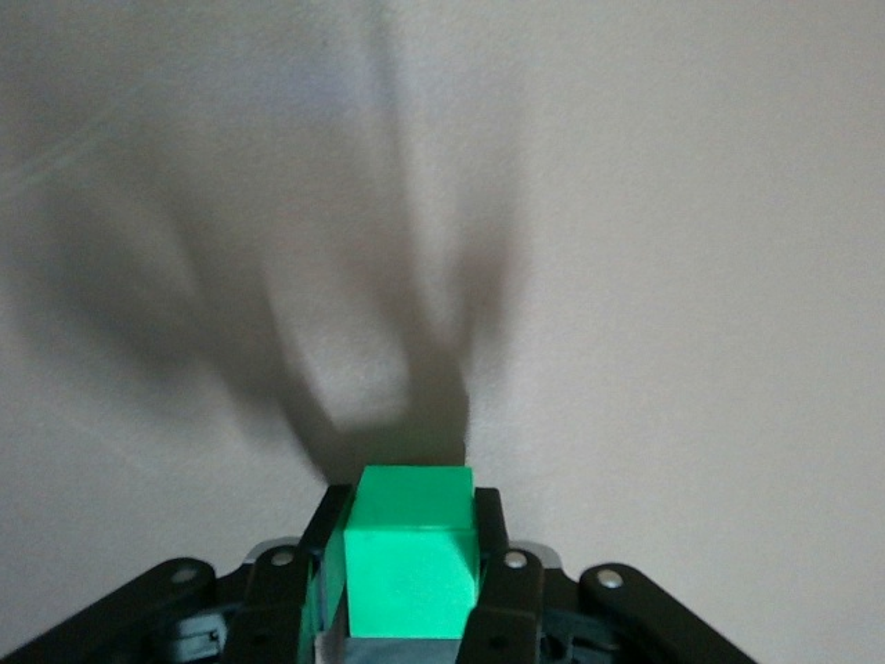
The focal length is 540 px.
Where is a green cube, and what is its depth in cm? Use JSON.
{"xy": [411, 555], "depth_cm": 13.3}
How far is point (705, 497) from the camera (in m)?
0.20
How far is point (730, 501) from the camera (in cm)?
20.5
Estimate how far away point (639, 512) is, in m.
0.20
